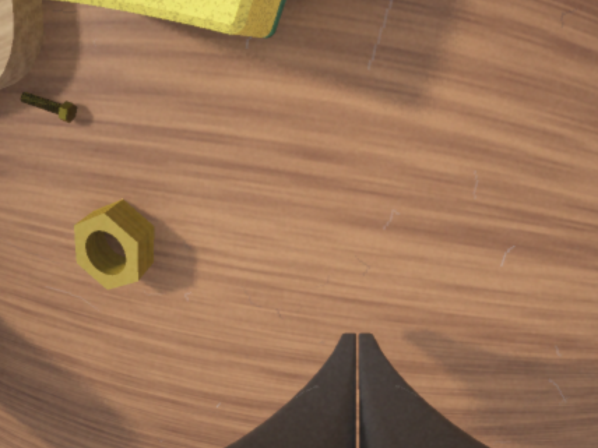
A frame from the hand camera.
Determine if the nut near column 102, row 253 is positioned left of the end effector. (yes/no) yes
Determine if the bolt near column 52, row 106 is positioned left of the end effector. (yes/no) yes
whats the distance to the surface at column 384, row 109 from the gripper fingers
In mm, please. Looks like 71 mm.
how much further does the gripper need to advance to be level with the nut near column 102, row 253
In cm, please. Roughly 1.2 cm ahead of the tips.
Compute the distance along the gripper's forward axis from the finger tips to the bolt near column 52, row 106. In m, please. Roughly 0.012 m.
